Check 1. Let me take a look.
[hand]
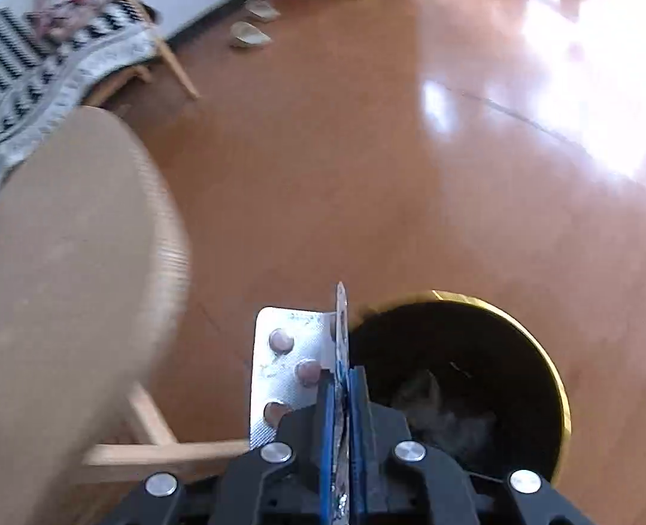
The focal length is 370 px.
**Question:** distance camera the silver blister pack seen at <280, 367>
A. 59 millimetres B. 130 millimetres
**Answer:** B

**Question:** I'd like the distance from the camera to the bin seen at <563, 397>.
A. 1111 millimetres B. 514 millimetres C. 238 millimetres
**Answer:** C

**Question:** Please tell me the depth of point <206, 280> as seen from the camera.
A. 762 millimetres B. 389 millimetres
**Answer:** A

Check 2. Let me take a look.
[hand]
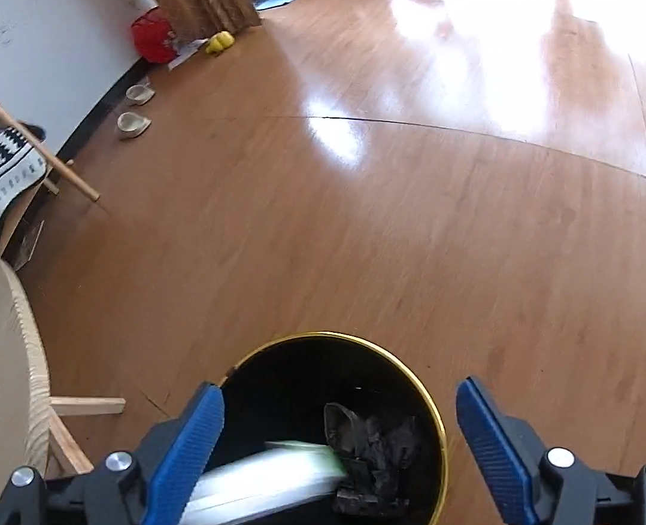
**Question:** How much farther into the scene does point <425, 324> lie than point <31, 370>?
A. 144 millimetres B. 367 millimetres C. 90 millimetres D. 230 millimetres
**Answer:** B

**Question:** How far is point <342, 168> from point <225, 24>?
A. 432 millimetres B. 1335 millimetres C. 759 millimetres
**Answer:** B

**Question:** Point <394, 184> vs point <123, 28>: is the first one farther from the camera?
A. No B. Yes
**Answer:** A

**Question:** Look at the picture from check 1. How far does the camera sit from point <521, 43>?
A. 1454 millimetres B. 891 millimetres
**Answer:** B

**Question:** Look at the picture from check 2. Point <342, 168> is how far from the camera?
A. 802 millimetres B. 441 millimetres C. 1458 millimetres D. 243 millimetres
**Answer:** A

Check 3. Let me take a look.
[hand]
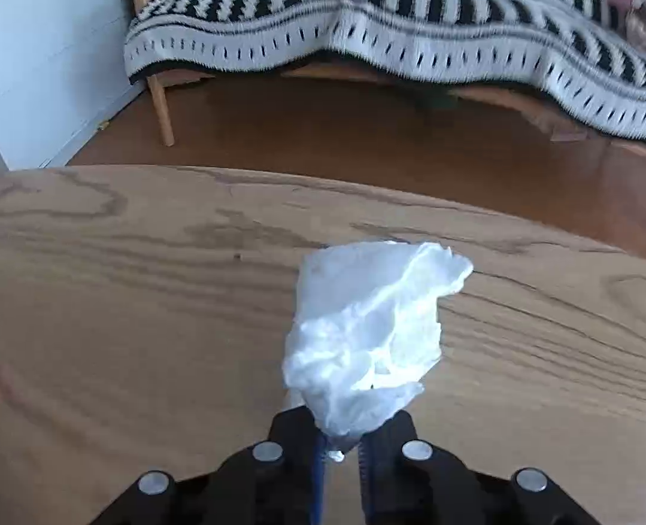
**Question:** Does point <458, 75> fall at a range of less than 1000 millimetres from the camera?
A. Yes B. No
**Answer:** A

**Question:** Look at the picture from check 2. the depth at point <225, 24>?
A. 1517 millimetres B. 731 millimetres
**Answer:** A

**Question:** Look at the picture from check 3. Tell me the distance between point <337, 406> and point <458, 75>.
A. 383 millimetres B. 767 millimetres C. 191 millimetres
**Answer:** B

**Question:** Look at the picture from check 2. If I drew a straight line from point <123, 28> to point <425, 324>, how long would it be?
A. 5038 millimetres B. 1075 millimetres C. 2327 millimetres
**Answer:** C

